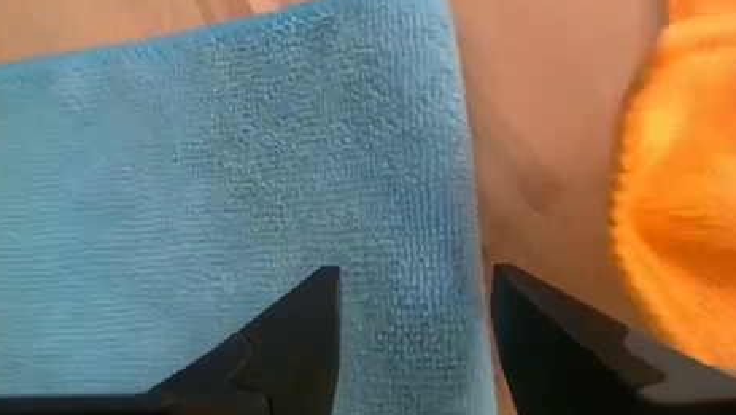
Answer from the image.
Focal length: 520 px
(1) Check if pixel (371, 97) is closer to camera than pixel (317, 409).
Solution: Nope.
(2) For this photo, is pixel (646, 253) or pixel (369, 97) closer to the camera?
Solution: pixel (646, 253)
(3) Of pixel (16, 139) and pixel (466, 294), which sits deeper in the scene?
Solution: pixel (16, 139)
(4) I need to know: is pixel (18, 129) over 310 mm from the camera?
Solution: Nope.
